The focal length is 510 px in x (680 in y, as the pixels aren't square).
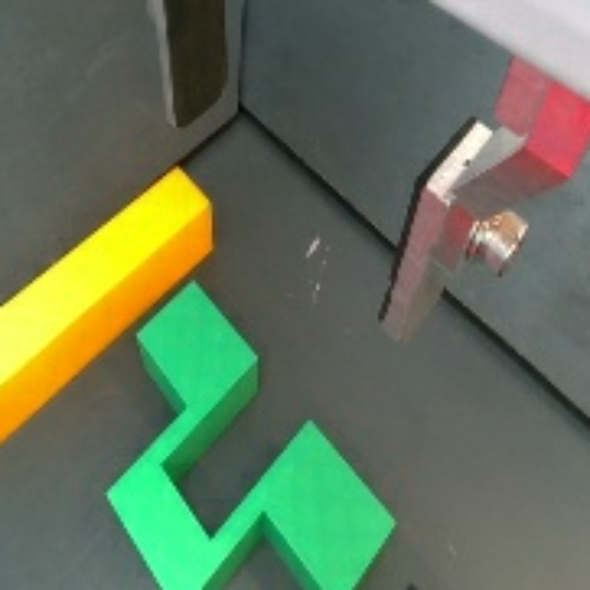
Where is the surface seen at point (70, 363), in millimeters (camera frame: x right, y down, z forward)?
(-141, 32, 310)

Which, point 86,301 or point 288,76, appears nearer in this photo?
point 86,301

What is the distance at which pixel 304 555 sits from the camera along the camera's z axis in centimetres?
25.0

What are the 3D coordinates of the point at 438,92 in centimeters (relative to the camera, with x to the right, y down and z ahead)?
(8.9, -9.5, 32.5)

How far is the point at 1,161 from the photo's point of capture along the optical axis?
327 mm

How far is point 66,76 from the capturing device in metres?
0.348

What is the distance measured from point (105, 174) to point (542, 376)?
0.319 metres

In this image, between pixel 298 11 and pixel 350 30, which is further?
pixel 298 11

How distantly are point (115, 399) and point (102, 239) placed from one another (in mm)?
78

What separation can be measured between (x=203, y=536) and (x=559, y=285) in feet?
0.775

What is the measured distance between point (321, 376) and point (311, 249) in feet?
0.265

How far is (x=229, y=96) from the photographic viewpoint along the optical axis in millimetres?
425

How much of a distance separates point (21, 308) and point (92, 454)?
8.0 cm

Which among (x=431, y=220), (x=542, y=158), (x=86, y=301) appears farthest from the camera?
(x=86, y=301)

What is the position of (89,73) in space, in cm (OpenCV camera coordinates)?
(-14.9, -12.0, 35.8)

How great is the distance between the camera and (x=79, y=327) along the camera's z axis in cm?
30.2

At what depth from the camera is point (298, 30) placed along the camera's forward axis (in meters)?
0.381

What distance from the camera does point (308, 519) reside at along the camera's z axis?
0.259 meters

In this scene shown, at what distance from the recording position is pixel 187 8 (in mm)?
135

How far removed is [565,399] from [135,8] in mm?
362

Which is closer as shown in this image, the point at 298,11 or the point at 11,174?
the point at 11,174

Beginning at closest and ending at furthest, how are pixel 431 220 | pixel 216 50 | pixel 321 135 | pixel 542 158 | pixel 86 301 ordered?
pixel 542 158
pixel 431 220
pixel 216 50
pixel 86 301
pixel 321 135

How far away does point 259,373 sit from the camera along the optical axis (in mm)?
330
